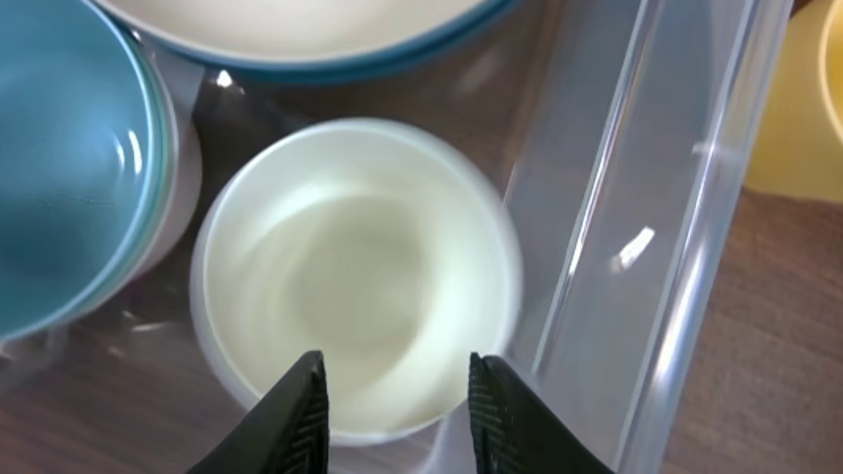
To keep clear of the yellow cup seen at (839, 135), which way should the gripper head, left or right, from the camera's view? Left
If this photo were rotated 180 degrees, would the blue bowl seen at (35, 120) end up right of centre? Yes
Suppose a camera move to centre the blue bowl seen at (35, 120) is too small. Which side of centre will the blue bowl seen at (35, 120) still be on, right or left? Left
